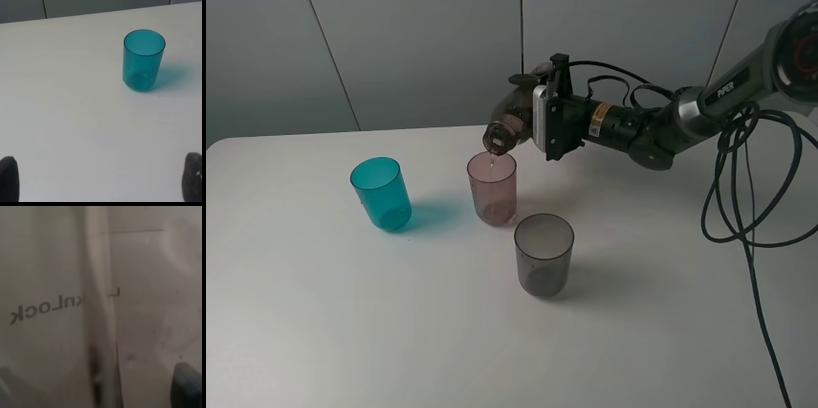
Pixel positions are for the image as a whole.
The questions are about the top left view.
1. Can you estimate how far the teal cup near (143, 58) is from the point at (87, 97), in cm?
15 cm
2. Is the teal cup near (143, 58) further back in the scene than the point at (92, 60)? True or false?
false
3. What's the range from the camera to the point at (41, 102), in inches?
18 in
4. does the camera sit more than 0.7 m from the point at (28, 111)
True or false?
false
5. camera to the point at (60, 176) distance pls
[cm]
36 cm
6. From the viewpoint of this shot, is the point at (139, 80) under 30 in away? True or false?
true
